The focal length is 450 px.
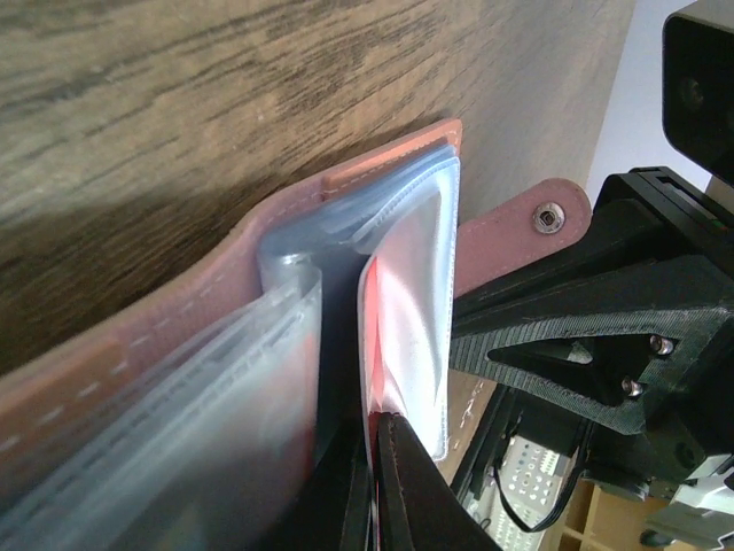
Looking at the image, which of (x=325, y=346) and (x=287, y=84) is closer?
(x=287, y=84)

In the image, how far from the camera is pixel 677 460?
127 millimetres

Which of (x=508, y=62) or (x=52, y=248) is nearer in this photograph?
(x=52, y=248)

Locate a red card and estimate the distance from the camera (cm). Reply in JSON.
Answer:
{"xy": [379, 333], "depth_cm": 9.8}

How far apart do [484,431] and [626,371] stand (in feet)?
0.919

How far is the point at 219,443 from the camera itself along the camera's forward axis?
0.062 metres

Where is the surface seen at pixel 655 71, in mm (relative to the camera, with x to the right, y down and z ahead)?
(309, -226, 483)

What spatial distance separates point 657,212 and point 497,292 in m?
0.057

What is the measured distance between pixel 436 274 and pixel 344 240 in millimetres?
42

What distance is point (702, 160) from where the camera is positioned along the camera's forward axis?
13.8cm

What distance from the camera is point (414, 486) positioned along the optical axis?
0.208 ft

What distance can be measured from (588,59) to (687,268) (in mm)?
218

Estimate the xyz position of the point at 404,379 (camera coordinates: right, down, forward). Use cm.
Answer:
(0.8, 2.6, 11.5)

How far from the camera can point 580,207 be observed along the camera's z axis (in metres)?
0.121

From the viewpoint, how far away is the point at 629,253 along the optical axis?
0.133 meters

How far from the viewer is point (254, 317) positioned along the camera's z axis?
0.064 m

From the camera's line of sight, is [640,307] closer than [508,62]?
Yes

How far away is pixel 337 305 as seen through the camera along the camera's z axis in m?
0.081
